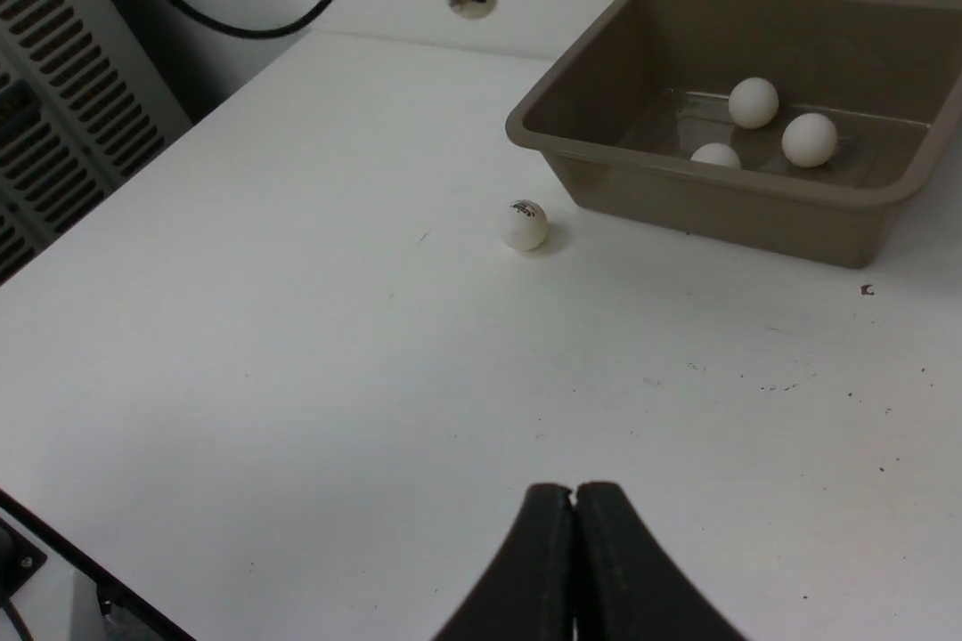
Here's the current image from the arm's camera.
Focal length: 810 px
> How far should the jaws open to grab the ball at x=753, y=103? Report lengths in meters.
0.040 m
